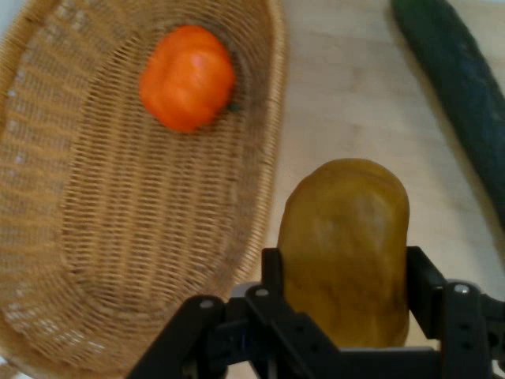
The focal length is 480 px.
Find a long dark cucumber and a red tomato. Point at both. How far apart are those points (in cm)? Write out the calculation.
Long dark cucumber: at (461, 87), depth ≈ 33.5 cm
Red tomato: at (187, 76), depth ≈ 35.4 cm
Gap in the image plane ≈ 19.4 cm
Depth gap = 35.4 - 33.5 = 1.9 cm
Total distance = √(gap in the image plane² + depth gap²) = √(19.4² + 1.9²) = 19.5 cm
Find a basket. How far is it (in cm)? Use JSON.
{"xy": [119, 260], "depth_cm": 41.1}
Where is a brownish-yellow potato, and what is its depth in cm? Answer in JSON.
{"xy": [348, 236], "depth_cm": 16.5}
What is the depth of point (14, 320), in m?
0.388
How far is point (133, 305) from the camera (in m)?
0.398
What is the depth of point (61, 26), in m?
0.444
